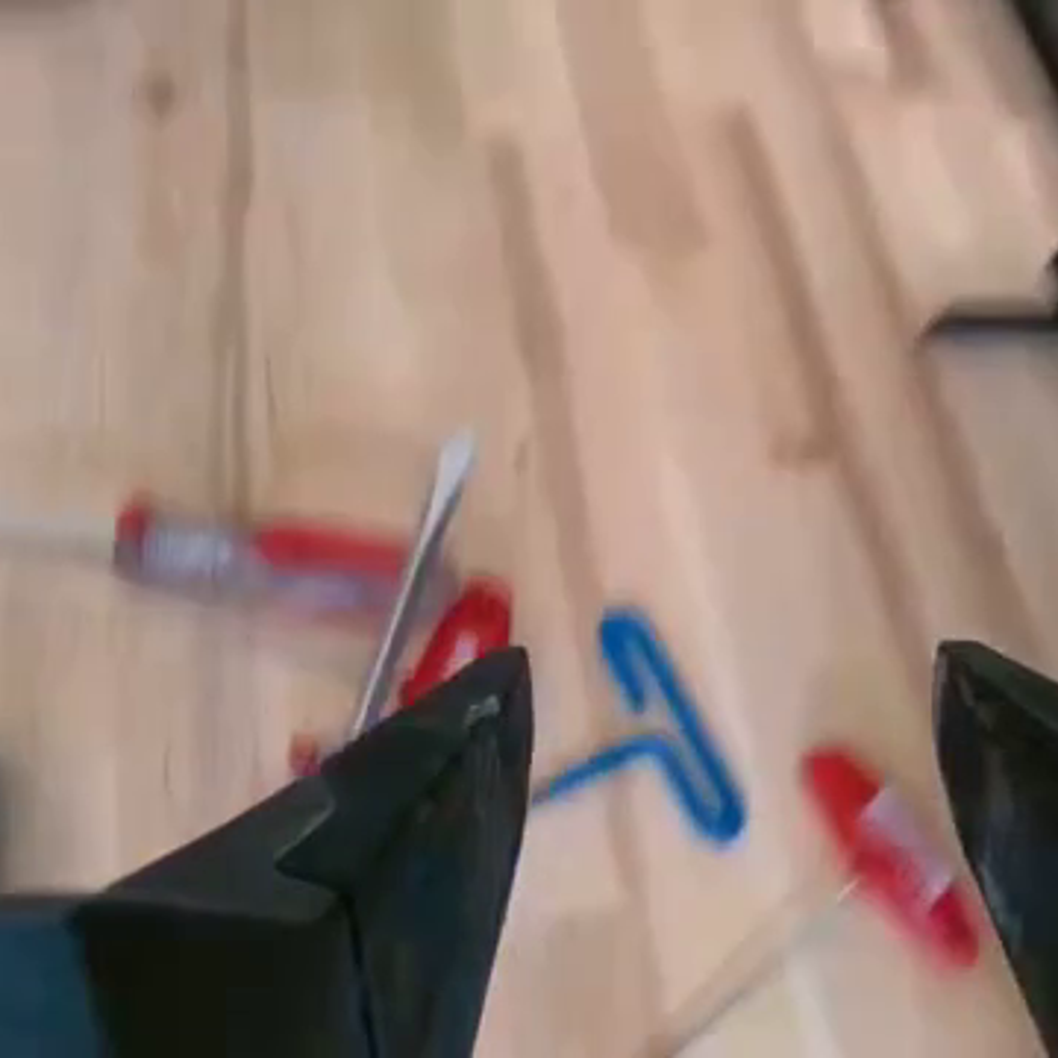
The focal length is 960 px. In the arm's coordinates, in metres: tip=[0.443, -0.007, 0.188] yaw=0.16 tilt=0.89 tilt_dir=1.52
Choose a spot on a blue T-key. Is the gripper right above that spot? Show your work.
Blue T-key: pixel (656, 730)
Going straight down, the gripper lands at: (511, 894)
Gap right in the image ≈ 0.042 m
Gap up in the image ≈ 0.050 m
Image right, in the arm's axes = (cos(yaw), sin(yaw)) = (cos(0.16), sin(0.16)) = (0.987, 0.159)
Image up, in the arm's axes = (-sin(yaw), cos(yaw)) = (-0.159, 0.987)
Move = gap right × image right + gap up × image up = 0.042 × (0.987, 0.159) + 0.050 × (-0.159, 0.987) = (0.034, 0.056) m
Target = tip + move = (0.443, -0.007) + (0.034, 0.056) = (0.477, 0.049) m
Distance to move = √(0.034² + 0.056²) = 0.066 m
Lined up (within 0.02 m)? 0.066 ≥ 0.02, so no
